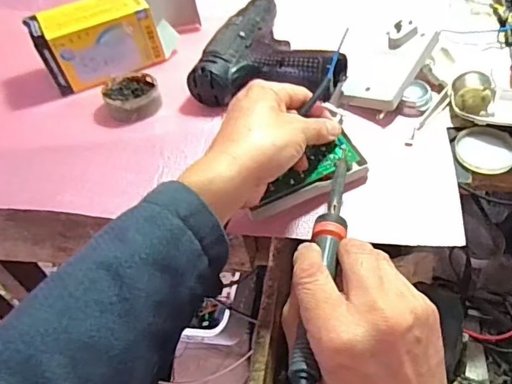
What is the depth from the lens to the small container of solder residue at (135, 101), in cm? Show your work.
Edge pixels: (103, 106), (159, 90)
Physical size across the view ≈ 6.1 cm
Apparent size = √((159 − 103)² + (106 − 90)²) = 58 px
Focal length ≈ 490 px
Depth = focal length × physical size / apparent size = 490 × 6.1 / 58 = 51.5 cm
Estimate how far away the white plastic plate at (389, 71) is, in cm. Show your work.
Edge pixels: (341, 103), (438, 29)
Physical size across the view ≈ 12.5 cm
Apparent size = √((438 − 341)² + (103 − 29)²) = 122 px
Depth = focal length × physical size / apparent size = 490 × 12.5 / 122 = 50.2 cm
